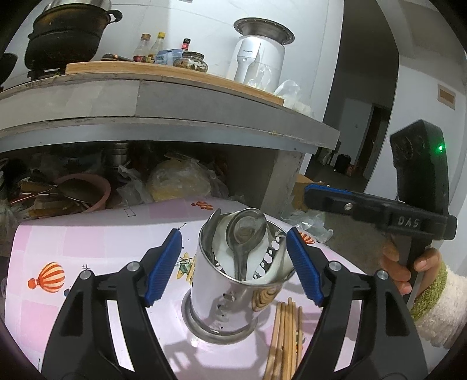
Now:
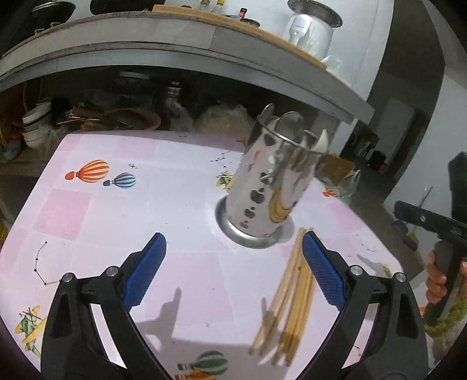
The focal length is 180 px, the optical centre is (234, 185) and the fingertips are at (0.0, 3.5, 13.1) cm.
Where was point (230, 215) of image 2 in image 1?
[199, 314]
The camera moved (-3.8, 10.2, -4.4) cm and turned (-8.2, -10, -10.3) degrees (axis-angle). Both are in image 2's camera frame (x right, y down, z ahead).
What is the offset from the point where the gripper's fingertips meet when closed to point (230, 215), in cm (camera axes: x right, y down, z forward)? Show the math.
Match in image 1: (199, 314)
Lens distortion: too large to triangulate
Depth by eye ≈ 27.6 cm
Right of the camera = (x - centre x) · depth / focal length = (230 - 234) · 27.6 / 180 = -0.6 cm
Down from the camera = (y - centre y) · depth / focal length = (215 - 185) · 27.6 / 180 = 4.6 cm
Offset = (right, down, depth) - fingertips = (-0.6, 4.6, 27.6) - (0.0, 3.5, 13.1) = (-0.6, 1.1, 14.5) cm
Is that point where the fingertips would close? no
